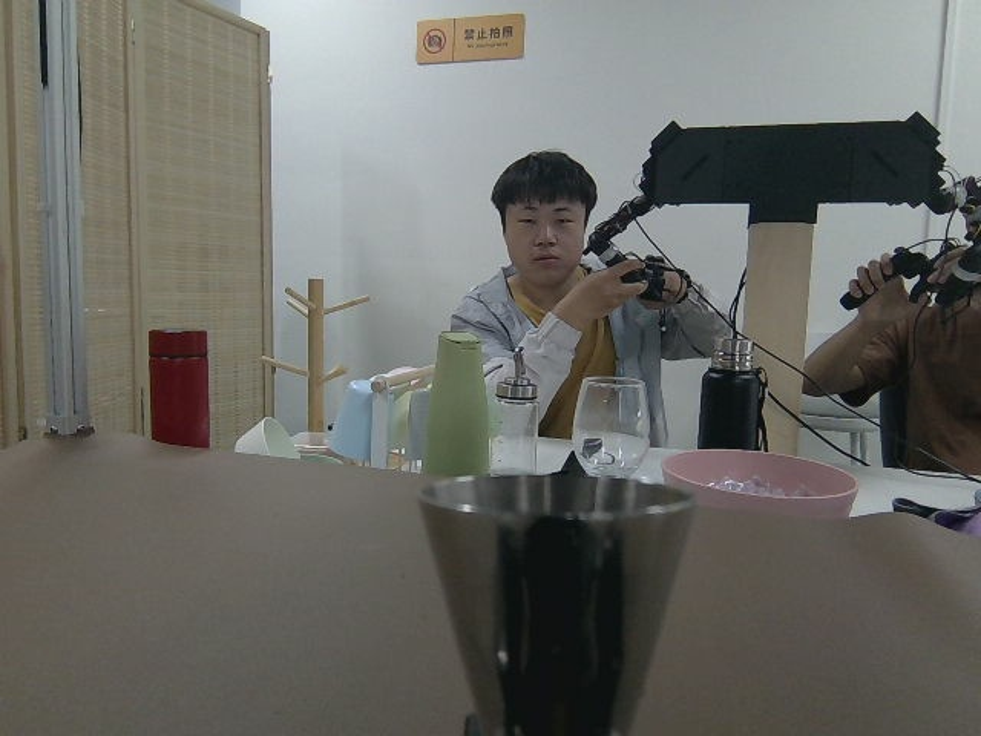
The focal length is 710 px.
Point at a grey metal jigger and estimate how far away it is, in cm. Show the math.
Pixel: (557, 566)
Edge pixels: (448, 605), (664, 605)
Size in the image = 664 - 448 = 216 px
Actual size ≈ 4.1 cm
Depth = focal length · actual size / size in the image = 710 · 4.1 / 216 = 13.5 cm
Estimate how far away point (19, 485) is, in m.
0.62
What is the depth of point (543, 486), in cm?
17.3
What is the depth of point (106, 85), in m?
1.48
